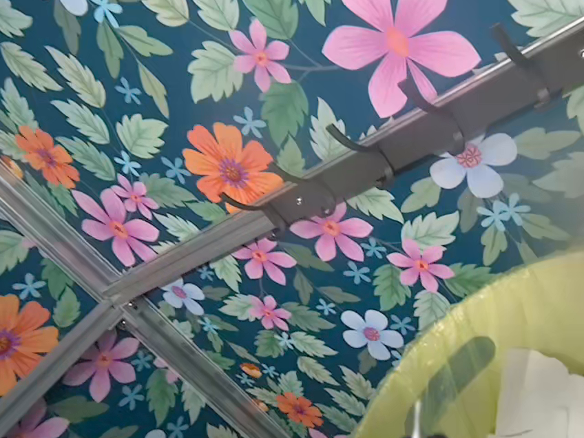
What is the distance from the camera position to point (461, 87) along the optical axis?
0.348 metres

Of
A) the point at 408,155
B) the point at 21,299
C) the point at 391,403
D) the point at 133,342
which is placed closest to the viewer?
the point at 391,403

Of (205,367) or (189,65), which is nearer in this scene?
(189,65)

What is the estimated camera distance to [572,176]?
35.6 centimetres

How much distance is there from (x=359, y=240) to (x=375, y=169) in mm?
137

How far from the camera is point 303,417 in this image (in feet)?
2.773

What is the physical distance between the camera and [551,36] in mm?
290

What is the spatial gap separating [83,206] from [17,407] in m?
0.244

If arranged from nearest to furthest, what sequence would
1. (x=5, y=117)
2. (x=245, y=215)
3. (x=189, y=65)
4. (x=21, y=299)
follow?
(x=189, y=65), (x=245, y=215), (x=5, y=117), (x=21, y=299)

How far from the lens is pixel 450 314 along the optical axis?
0.331 m

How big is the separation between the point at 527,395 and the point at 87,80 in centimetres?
52.8

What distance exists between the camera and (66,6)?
0.516 metres

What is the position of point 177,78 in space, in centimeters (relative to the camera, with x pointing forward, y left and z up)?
(50.7, 10.7, 13.4)

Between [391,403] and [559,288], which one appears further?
[391,403]

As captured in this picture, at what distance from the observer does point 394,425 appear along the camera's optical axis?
1.031 feet

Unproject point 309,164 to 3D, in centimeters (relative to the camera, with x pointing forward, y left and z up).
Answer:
(49.3, -2.4, 5.4)

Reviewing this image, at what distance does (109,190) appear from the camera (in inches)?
26.62

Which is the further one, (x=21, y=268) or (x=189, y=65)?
(x=21, y=268)

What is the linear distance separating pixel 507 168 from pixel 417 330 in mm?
266

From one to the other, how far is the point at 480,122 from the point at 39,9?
0.456 meters

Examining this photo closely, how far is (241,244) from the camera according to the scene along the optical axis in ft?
1.973

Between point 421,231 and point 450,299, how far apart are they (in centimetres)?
9.8

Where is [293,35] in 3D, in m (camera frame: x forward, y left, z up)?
(0.413, -0.006, 0.151)
